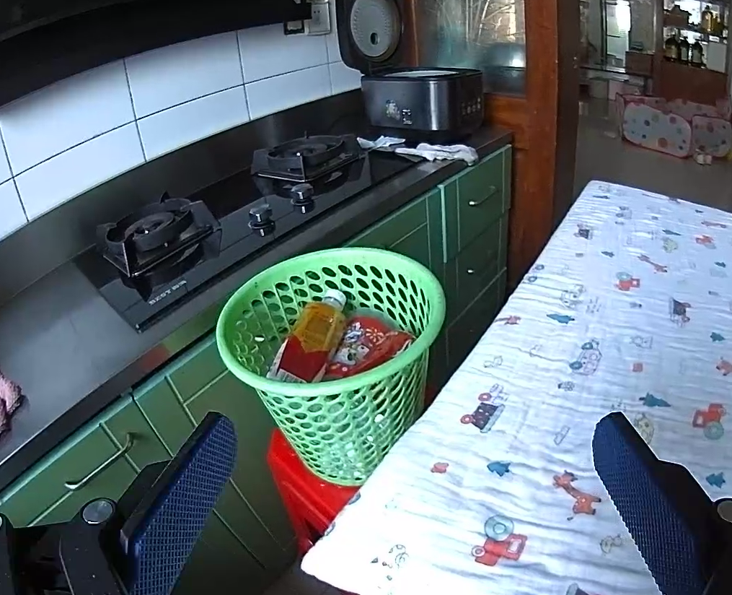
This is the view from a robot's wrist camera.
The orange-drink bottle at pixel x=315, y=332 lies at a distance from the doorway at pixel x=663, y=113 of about 402.3 cm.
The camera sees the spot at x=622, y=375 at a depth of 38.0 cm.
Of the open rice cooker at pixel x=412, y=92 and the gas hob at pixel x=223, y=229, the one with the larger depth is the open rice cooker.
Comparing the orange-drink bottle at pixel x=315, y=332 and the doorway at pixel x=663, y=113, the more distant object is the doorway.
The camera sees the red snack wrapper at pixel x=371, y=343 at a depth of 58.2 cm.
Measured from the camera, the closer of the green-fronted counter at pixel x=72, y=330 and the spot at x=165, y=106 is the green-fronted counter at pixel x=72, y=330.
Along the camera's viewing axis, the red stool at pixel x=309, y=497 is 62.8 cm out.
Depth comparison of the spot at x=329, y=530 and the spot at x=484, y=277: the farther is the spot at x=484, y=277.
